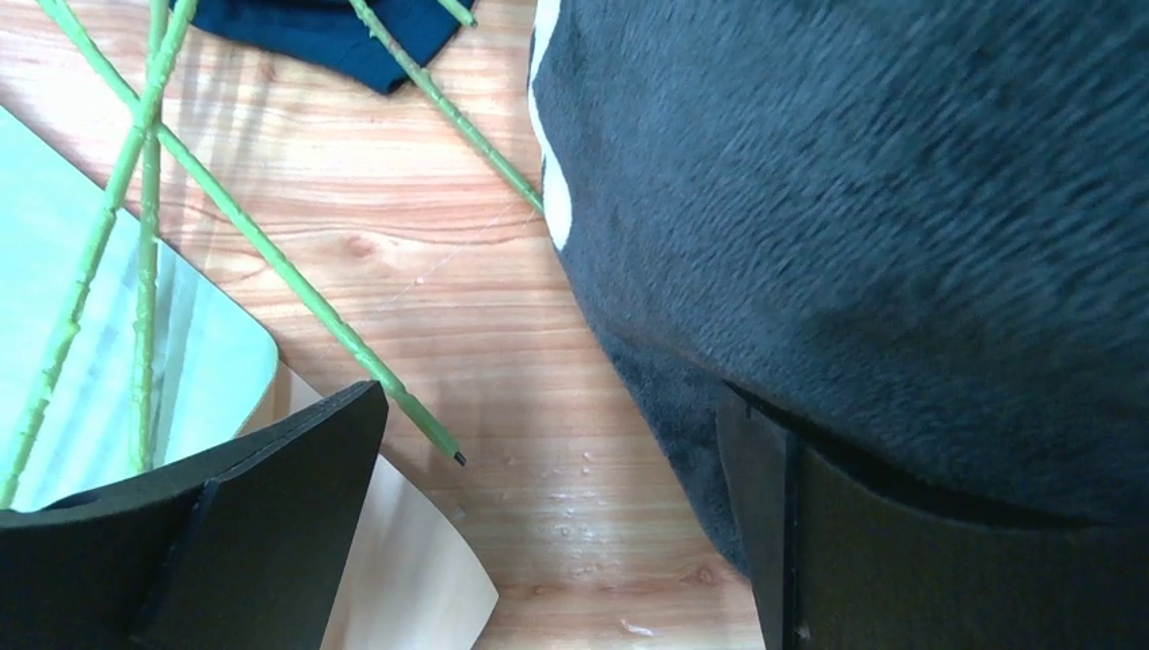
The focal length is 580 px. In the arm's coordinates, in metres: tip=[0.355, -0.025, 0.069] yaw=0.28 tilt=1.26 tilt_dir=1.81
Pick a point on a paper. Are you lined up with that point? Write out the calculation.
Paper: at (217, 355)
Where the gripper would land if it went straight down: (533, 435)
Gap right in the image ≈ -0.105 m
Gap up in the image ≈ 0.023 m
Image right, in the arm's axes = (cos(yaw), sin(yaw)) = (cos(0.28), sin(0.28)) = (0.961, 0.276)
Image up, in the arm's axes = (-sin(yaw), cos(yaw)) = (-0.276, 0.961)
Move = gap right * image right + gap up * image up = -0.105 * (0.961, 0.276) + 0.023 * (-0.276, 0.961) = (-0.107, -0.007) m
New position = tip + move = (0.355, -0.025) + (-0.107, -0.007) = (0.248, -0.032) m
Distance to move = sqrt((-0.107)^2 + (-0.007)^2) = 0.107 m
Lined up (within 0.02 m)? 0.107 >= 0.02, so no
